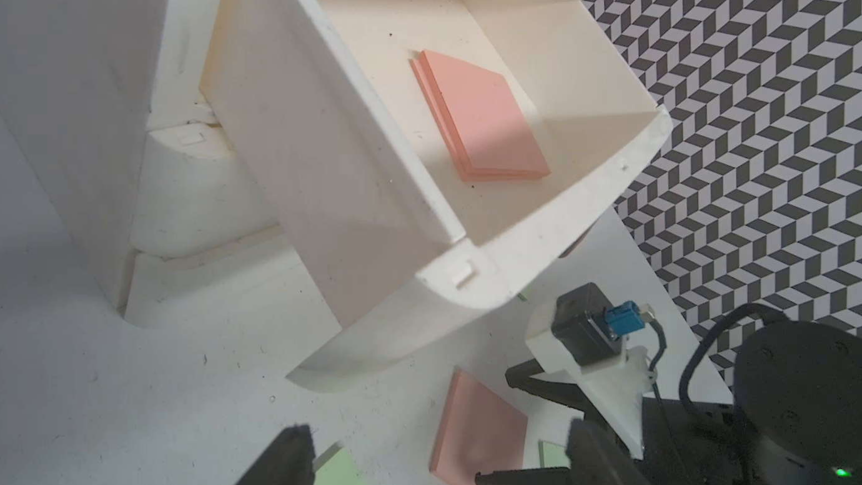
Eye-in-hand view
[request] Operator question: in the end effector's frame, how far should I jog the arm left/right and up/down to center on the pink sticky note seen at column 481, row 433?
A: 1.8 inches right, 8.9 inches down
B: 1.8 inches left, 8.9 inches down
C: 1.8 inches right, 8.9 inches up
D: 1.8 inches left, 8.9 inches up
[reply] A: 1.8 inches right, 8.9 inches down
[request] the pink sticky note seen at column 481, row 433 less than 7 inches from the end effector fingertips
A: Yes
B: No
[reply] B: No
